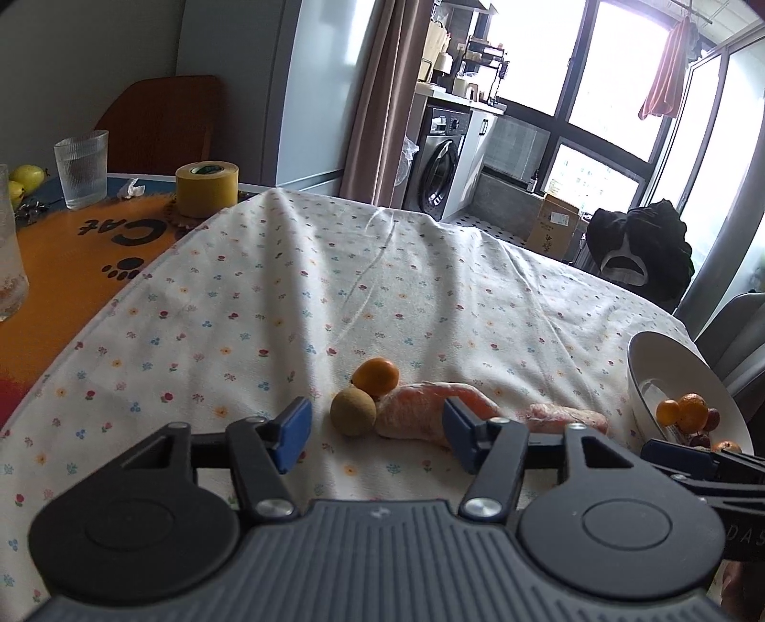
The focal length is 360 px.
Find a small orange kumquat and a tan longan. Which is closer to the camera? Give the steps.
Small orange kumquat: pixel (377, 376), depth: about 21.9 cm
Tan longan: pixel (353, 411), depth: about 19.1 cm
Compare the depths: 19.1 < 21.9
Closer: tan longan
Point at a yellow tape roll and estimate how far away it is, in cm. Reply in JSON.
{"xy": [206, 189], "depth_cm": 35.6}
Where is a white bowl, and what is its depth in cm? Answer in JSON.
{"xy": [670, 353], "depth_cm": 30.0}
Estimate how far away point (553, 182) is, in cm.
240.0
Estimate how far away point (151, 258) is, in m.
0.29
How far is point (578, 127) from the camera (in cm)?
206.7
